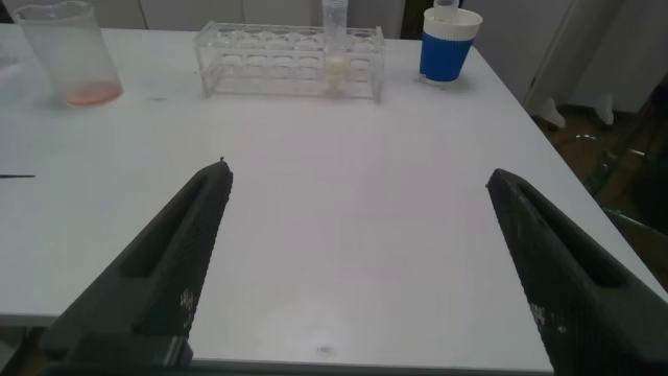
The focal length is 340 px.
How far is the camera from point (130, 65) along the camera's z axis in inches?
20.60

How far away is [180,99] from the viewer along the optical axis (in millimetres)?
450

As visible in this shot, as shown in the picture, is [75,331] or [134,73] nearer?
[75,331]

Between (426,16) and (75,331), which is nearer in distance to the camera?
(75,331)

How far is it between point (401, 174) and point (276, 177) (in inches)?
5.02

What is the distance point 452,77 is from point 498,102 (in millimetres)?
74

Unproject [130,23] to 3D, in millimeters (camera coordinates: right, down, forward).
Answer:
(-774, -649, 1295)

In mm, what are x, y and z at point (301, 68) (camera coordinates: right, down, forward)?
(-42, -171, 469)

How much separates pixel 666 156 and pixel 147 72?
1646mm

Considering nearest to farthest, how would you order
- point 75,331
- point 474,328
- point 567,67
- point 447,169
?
point 75,331 → point 474,328 → point 447,169 → point 567,67

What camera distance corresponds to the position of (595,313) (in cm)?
6.9

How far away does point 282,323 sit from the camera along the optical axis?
0.230 m

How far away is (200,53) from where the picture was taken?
0.429 m

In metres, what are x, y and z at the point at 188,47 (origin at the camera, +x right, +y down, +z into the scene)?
(-0.243, -0.245, 0.573)

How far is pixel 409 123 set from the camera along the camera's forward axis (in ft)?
1.383

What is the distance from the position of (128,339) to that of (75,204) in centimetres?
31.6

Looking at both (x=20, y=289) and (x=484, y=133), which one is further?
(x=484, y=133)

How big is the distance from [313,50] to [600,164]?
1.028 metres

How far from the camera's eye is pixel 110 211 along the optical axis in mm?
302

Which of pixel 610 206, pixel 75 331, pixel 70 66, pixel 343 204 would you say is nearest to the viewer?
pixel 75 331

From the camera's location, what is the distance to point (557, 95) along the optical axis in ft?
5.492

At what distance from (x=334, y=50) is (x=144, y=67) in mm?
303

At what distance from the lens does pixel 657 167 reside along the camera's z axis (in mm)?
1241
